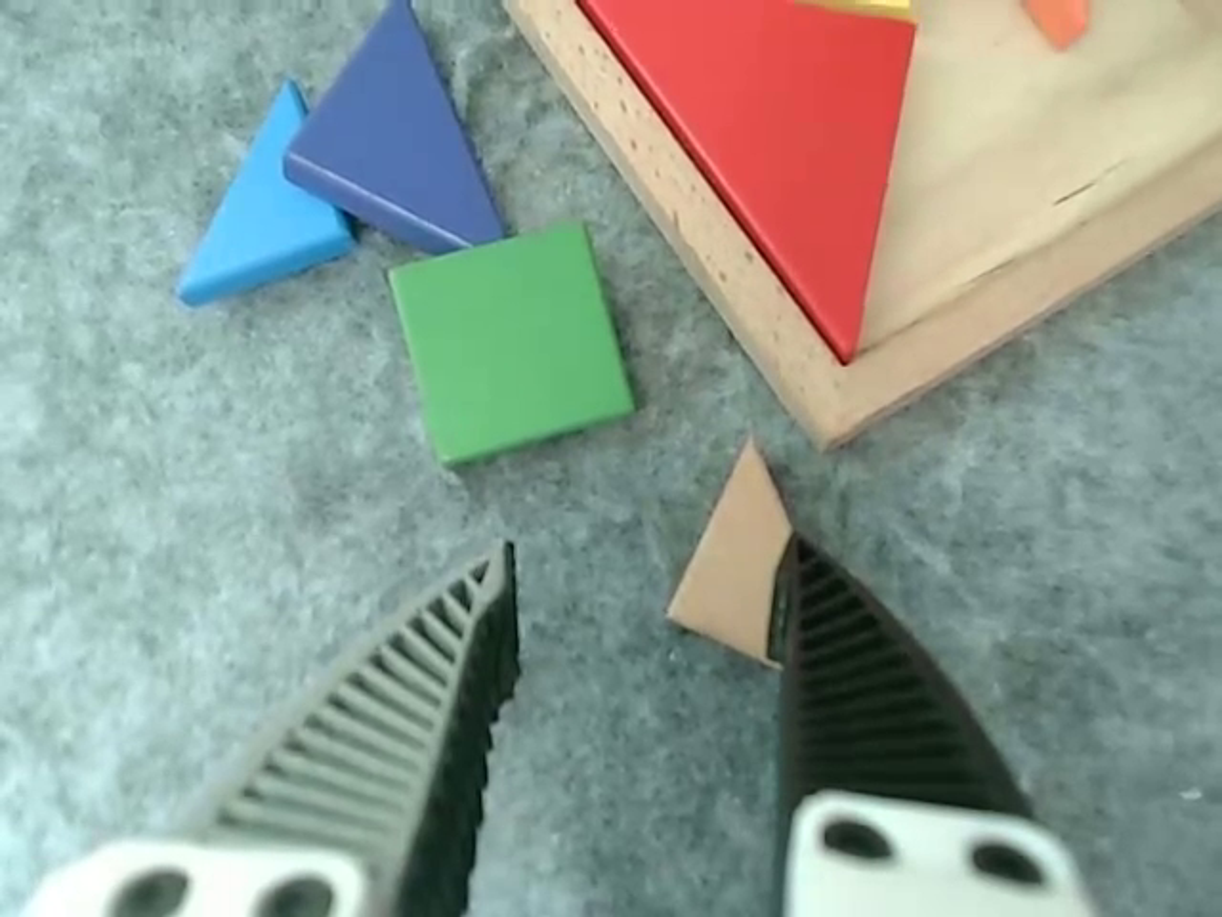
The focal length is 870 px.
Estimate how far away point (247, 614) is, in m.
0.14
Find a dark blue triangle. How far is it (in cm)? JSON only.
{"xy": [396, 144], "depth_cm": 14.5}
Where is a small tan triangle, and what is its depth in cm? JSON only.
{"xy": [736, 562], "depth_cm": 13.0}
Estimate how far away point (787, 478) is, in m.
0.14
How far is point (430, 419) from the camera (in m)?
0.13
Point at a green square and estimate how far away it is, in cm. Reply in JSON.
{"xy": [510, 342], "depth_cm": 13.1}
